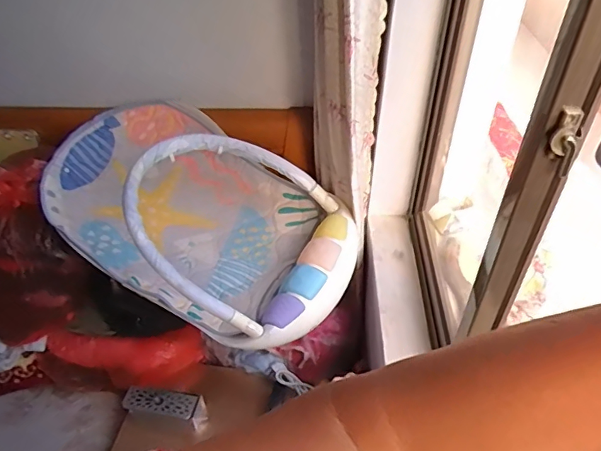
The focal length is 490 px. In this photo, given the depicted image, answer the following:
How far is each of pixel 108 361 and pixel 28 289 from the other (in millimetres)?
312

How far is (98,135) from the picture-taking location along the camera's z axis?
136.7 centimetres

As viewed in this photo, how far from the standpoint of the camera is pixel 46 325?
137.5 centimetres

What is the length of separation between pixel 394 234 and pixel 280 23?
68.5cm

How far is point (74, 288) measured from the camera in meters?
1.324

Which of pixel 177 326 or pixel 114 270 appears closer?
pixel 114 270

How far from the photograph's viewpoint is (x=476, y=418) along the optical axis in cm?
22.2

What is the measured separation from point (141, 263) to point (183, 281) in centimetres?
20.9

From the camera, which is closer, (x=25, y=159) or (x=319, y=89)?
(x=319, y=89)

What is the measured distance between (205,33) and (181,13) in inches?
4.23

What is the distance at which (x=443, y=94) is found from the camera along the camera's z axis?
1.149 m

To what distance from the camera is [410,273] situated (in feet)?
4.239

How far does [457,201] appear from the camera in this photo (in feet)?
4.395

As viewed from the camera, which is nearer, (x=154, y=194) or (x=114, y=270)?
(x=114, y=270)

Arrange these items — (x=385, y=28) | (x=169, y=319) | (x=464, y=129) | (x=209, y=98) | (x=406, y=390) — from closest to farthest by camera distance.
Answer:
(x=406, y=390) → (x=385, y=28) → (x=464, y=129) → (x=169, y=319) → (x=209, y=98)

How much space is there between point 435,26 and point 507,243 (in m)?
0.585

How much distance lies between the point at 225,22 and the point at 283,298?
29.56 inches

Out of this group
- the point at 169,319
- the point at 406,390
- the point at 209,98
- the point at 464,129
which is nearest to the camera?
the point at 406,390

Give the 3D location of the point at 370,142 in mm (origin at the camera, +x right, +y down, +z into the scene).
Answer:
(182, -216, 1269)

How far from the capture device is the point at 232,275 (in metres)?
1.363

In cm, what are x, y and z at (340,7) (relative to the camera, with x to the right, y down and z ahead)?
(7.9, -43.2, 97.3)

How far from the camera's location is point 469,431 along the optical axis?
222mm

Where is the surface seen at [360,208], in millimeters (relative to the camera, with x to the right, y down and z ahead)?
(157, -46, 1297)
